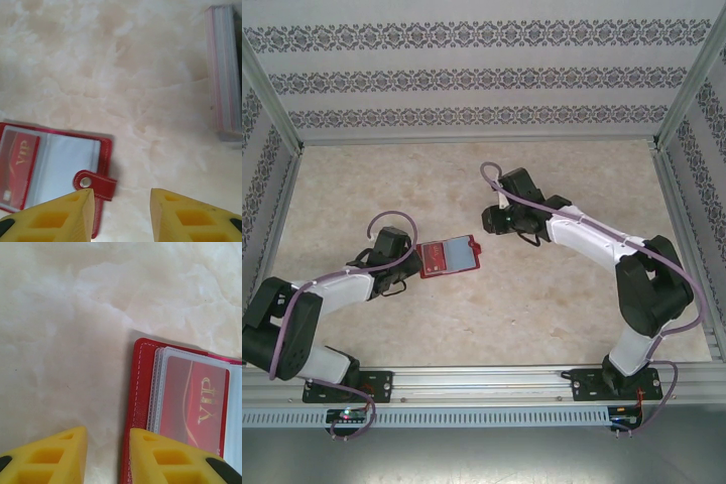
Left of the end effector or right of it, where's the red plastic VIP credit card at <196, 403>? Right.
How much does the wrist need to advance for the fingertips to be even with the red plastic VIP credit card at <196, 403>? 31 mm.
